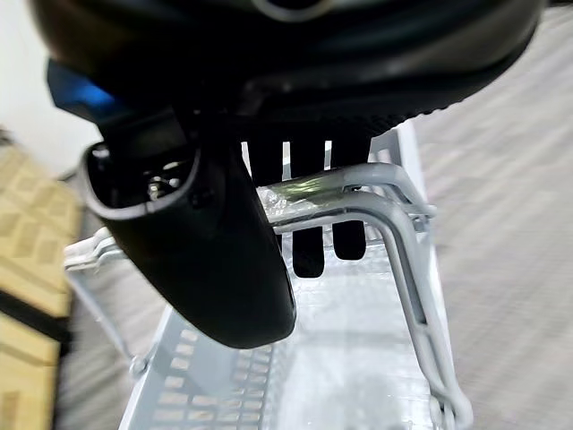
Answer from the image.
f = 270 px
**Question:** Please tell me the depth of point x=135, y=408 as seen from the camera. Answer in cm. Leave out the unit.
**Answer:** 22.8

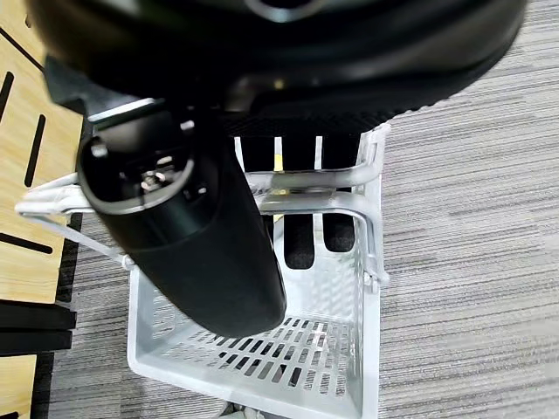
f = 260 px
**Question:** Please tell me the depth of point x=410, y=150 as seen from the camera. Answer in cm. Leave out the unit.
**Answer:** 68.9

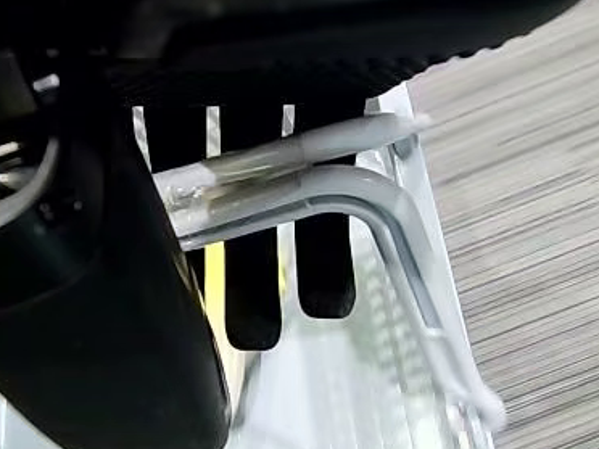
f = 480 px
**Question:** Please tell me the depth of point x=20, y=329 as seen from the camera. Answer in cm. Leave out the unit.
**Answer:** 5.4

